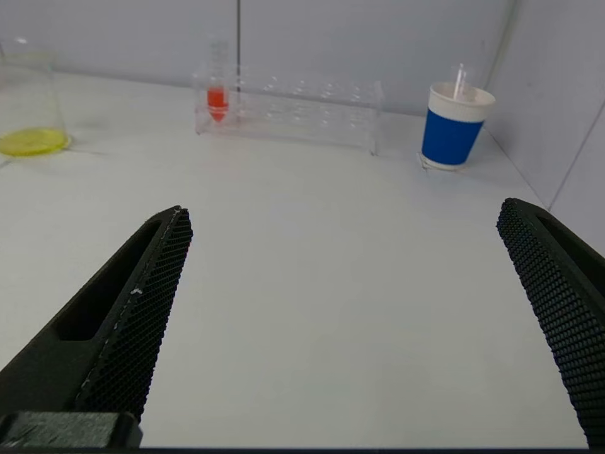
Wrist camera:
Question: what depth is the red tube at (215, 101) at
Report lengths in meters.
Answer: Approximately 0.530 m

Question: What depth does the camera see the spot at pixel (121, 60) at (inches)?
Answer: Approximately 27.1 in

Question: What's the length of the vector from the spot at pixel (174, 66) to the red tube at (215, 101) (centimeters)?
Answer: Approximately 21.3 cm

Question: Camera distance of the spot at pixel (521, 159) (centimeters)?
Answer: Approximately 53.7 cm

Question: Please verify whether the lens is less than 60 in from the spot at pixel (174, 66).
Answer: Yes

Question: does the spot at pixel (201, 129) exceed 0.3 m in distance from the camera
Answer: Yes

